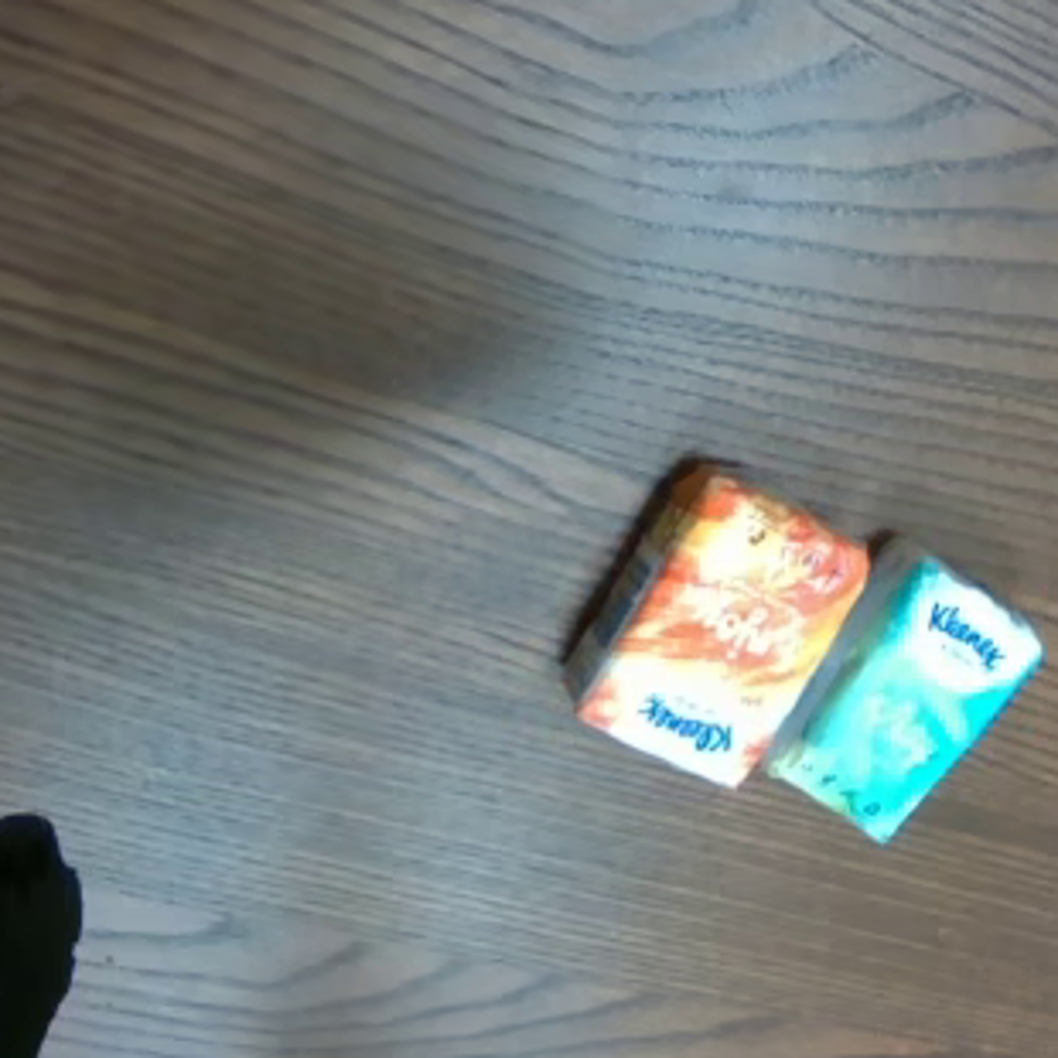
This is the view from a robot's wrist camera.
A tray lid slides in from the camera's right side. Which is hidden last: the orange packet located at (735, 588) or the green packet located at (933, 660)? the orange packet
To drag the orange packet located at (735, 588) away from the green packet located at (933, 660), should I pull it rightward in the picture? no
